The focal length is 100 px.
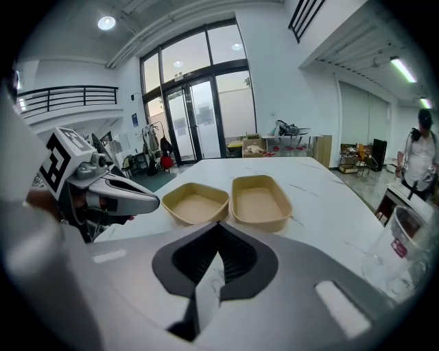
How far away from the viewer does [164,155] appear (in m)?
2.82

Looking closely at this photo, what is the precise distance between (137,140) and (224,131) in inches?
121.45

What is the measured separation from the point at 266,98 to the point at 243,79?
0.79 meters

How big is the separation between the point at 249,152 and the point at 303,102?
1.82 m

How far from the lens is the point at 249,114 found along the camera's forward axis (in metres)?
2.35

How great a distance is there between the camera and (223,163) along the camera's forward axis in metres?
0.56

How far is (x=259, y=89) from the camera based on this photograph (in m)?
1.90

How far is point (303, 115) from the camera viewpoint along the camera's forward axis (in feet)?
5.97

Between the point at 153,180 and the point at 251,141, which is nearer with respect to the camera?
the point at 251,141

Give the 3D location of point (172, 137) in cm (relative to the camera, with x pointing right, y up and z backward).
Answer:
(-148.6, 111.5, -300.0)

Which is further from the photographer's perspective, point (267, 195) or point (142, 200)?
point (267, 195)

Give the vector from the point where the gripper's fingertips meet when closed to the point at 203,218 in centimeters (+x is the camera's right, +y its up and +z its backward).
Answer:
(-2.9, -5.1, -11.8)

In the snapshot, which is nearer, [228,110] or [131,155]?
[228,110]

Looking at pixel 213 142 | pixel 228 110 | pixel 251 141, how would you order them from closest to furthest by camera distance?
pixel 251 141
pixel 228 110
pixel 213 142

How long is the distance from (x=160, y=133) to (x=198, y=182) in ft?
11.49

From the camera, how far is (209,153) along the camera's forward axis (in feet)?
10.07

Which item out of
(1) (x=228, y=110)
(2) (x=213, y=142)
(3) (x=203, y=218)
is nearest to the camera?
(3) (x=203, y=218)

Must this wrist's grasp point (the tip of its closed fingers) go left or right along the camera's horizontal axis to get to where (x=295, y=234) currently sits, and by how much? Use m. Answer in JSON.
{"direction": "right", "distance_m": 0.141}

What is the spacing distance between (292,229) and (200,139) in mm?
3061

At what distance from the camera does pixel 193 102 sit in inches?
98.91

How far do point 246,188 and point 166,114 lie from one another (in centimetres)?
346.8

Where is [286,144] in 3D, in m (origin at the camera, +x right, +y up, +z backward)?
(1.289, 0.549, -1.803)

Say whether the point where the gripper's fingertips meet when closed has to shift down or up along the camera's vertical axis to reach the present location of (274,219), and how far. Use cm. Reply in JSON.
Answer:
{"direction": "down", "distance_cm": 4.3}

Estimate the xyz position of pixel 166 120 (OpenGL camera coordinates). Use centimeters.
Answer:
(-161.3, 160.9, -277.4)

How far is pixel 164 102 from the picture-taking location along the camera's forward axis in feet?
8.46

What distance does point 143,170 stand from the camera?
3346mm

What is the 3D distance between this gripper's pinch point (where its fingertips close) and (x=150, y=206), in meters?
0.10
